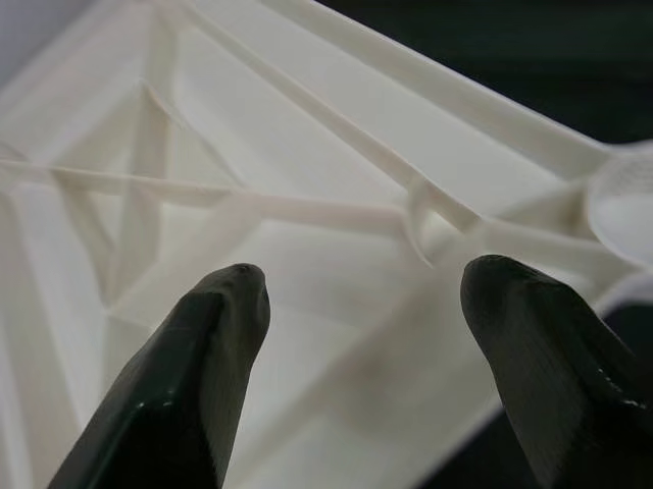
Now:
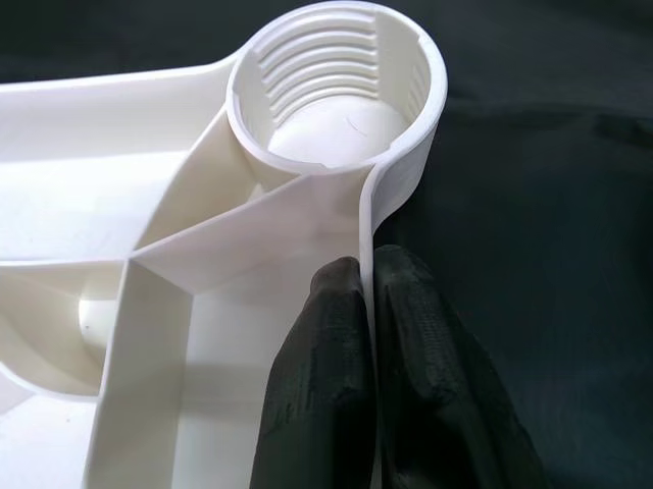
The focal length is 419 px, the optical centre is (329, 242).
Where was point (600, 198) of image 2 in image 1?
out of view
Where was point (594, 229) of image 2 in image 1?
out of view
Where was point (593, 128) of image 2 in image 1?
out of view
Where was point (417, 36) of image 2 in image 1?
out of view
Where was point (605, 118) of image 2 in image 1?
out of view
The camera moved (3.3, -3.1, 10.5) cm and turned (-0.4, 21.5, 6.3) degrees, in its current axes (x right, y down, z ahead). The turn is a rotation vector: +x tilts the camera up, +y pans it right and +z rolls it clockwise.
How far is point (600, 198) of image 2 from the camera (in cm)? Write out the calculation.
Match in image 1: out of view, so can't triangulate
Depth by eye ≈ 12.6 cm
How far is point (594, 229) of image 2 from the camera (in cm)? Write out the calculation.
Match in image 1: out of view, so can't triangulate
Depth by eye ≈ 12.2 cm
